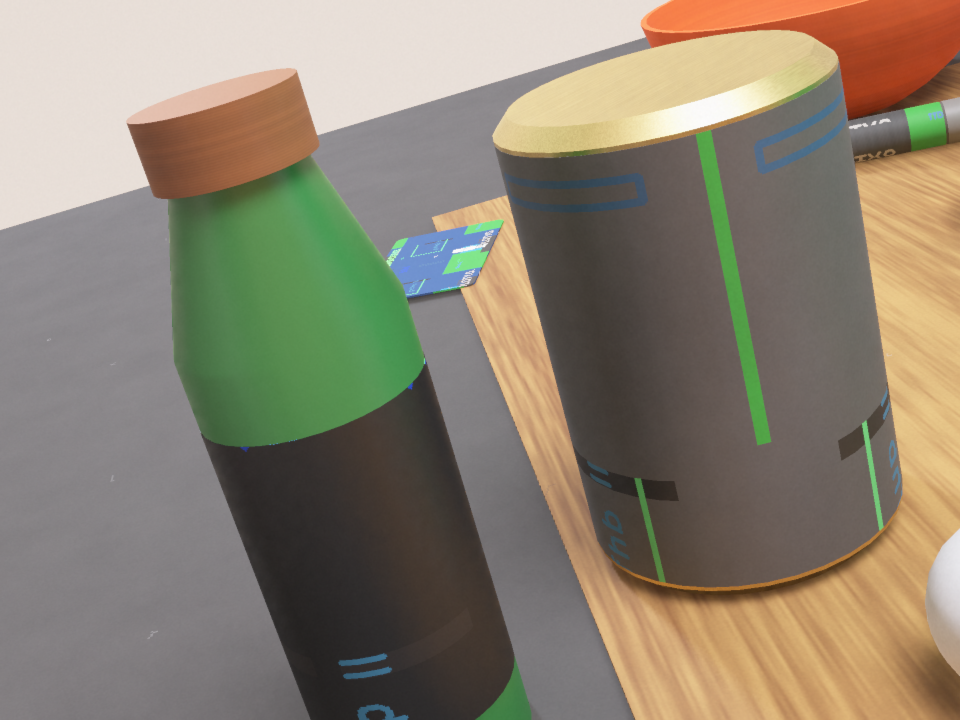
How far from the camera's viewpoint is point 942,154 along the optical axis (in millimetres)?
520

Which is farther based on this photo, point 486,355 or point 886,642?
point 486,355

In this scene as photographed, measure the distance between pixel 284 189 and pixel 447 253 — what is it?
0.361 metres

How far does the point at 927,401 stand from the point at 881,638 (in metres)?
0.102

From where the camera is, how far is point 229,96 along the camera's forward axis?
20.7 centimetres

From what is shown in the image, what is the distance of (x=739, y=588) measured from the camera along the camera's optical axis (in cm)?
27.5

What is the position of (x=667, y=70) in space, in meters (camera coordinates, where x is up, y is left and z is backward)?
(0.062, -0.040, -0.271)

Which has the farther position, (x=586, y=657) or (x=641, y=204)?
(x=586, y=657)

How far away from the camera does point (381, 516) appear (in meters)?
0.223

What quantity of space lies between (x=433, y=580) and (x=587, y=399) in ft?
0.203

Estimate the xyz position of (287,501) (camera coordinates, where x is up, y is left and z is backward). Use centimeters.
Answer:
(-2.5, 3.4, -22.0)

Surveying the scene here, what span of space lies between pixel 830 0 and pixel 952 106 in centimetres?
19.1

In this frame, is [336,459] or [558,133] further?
[558,133]

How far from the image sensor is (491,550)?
1.079 ft

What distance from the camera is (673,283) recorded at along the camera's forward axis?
248 millimetres

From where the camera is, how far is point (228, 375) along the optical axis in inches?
8.36

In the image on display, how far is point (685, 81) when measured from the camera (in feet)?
0.840
